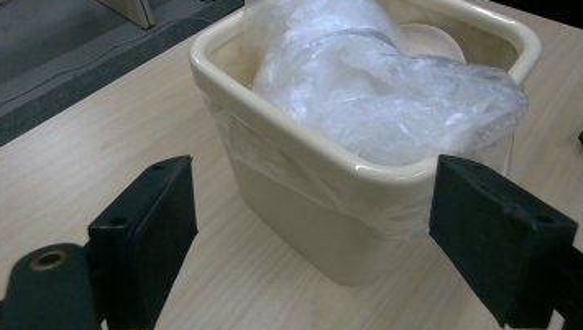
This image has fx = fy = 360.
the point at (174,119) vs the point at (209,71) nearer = point at (209,71)
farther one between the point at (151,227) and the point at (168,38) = point at (168,38)
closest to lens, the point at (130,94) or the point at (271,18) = point at (271,18)
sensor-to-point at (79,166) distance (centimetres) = 34.0
